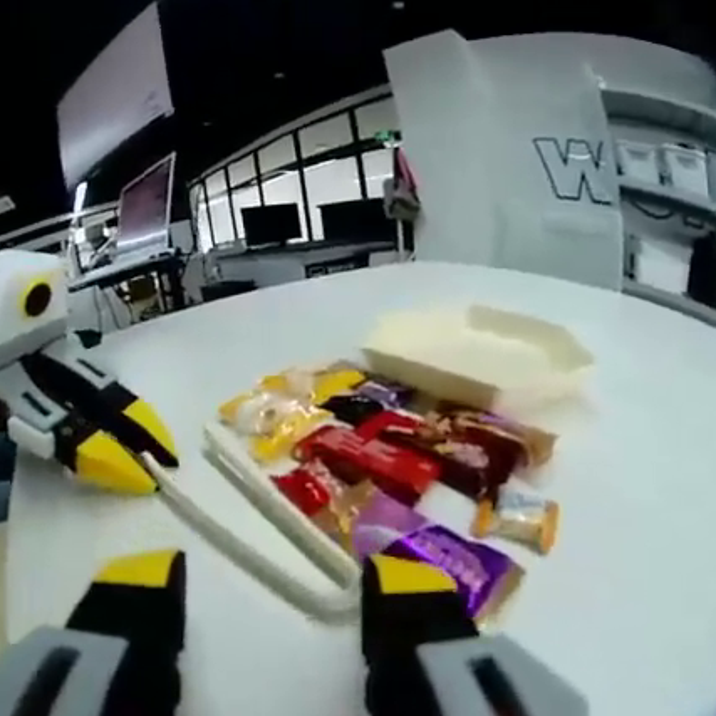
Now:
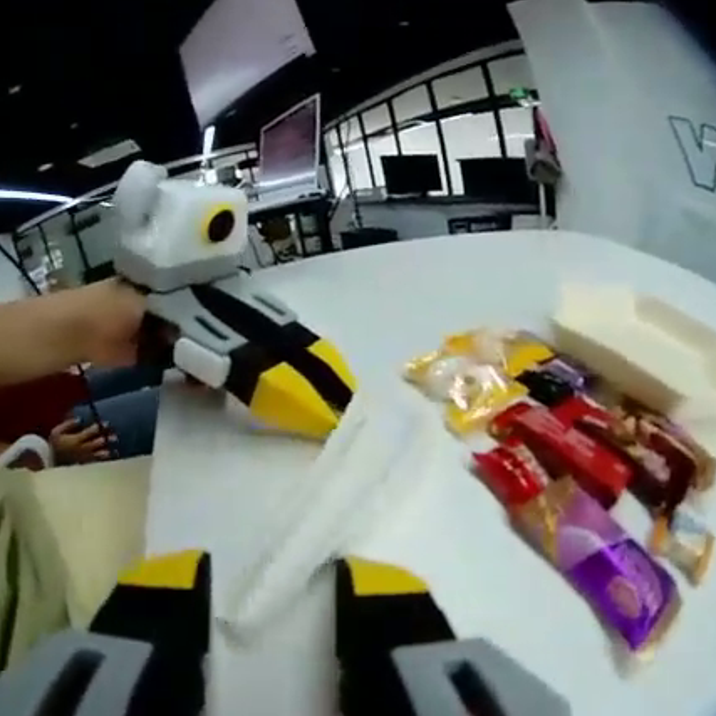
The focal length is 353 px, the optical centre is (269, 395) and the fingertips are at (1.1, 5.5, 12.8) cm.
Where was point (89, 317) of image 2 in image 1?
out of view
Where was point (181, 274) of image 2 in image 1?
[6, 351]
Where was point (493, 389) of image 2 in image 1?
[295, 419]
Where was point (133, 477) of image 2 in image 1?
[0, 544]
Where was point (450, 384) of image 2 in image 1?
[255, 420]
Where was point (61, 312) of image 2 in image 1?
out of view
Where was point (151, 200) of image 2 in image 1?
out of view
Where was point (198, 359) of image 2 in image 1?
[27, 437]
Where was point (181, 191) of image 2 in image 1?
[1, 270]
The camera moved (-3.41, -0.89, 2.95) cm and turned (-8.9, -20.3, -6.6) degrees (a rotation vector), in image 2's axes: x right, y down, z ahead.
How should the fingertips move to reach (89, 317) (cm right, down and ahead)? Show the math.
Same point in image 1: out of view, so can't triangulate
Depth ≈ 22.5 cm
Right of the camera ≈ -12.9 cm
Down from the camera ≈ -5.6 cm
Offset = (right, down, depth) - fingertips = (-12.9, -5.6, 22.5) - (1.1, 5.5, 12.8) = (-14.0, -11.1, 9.7) cm
Would closing now pinch that exact spot? no
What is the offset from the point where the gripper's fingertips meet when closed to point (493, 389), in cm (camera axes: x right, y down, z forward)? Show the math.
Same point in image 1: (295, 419)
Lens distortion: too large to triangulate
Depth ≈ 16.8 cm
Right of the camera ≈ 12.4 cm
Down from the camera ≈ -0.3 cm
Offset = (right, down, depth) - fingertips = (12.4, -0.3, 16.8) - (1.1, 5.5, 12.8) = (11.3, -5.8, 4.0) cm
Would closing now pinch that exact spot? no
